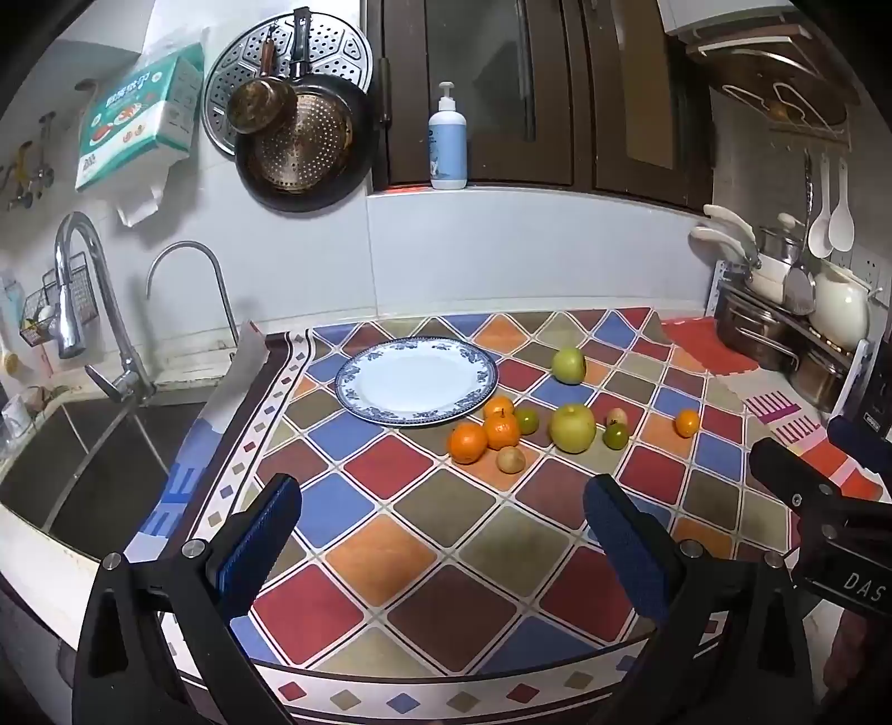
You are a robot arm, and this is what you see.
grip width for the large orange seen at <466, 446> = 0.04 m
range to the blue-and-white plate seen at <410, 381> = 0.46 m
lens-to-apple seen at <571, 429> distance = 0.32 m
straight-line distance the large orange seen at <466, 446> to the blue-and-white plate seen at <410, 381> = 0.17 m
